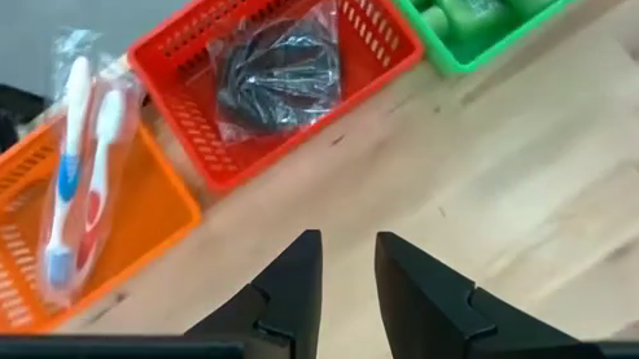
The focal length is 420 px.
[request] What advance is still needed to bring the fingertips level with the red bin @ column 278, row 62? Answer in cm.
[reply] 20.6cm
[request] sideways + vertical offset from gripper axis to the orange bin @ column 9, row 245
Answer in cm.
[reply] 22.7cm to the left / 8.9cm down
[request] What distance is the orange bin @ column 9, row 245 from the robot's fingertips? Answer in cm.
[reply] 29.6cm
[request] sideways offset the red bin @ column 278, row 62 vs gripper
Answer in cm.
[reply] 3.4cm to the left
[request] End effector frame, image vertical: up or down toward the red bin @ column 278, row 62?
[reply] Up
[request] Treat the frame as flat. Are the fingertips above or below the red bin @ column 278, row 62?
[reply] Below
